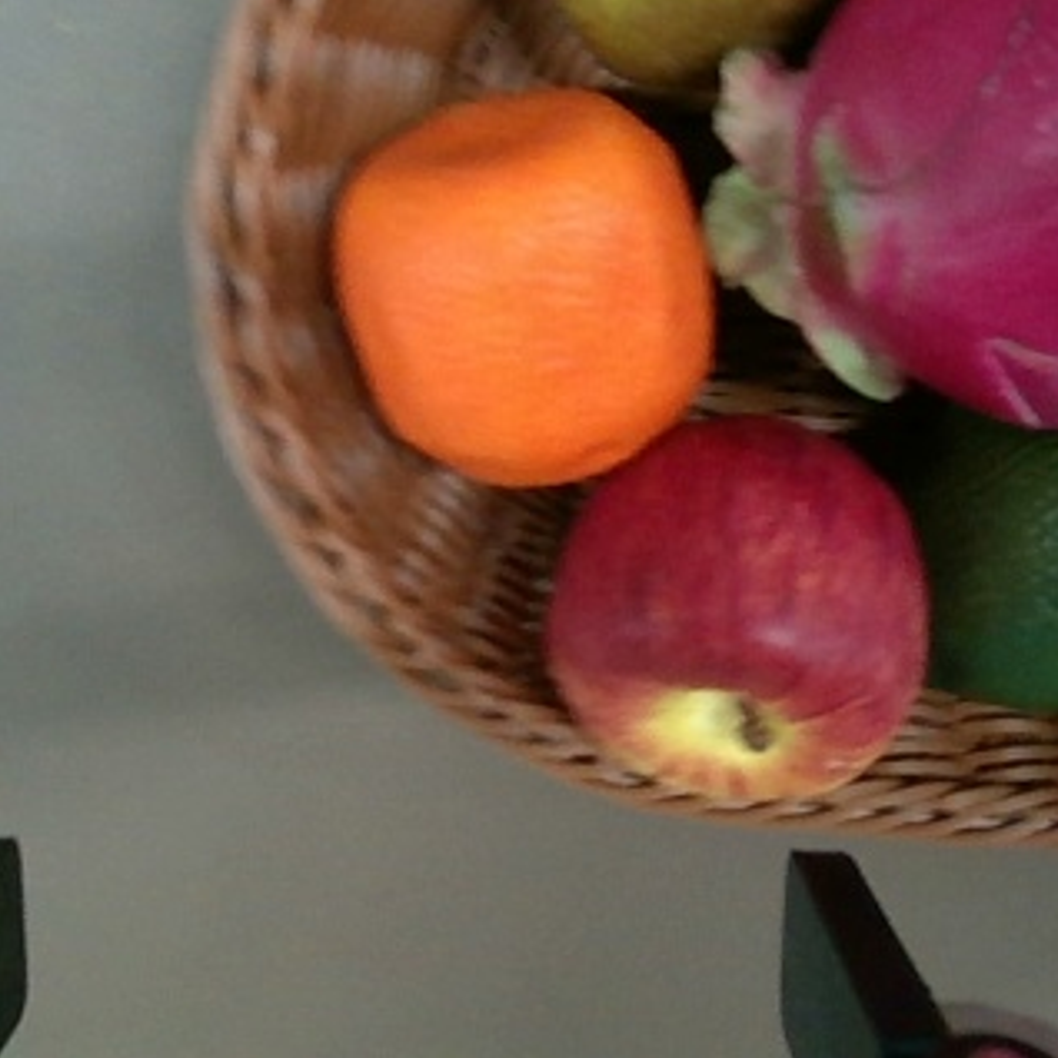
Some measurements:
> Which side of centre, right or left, is the only one the apple is present in? Format: JSON
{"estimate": "right"}
> Would tapping the apple from the right move it closer to the middle of the image? Format: JSON
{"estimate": "yes"}
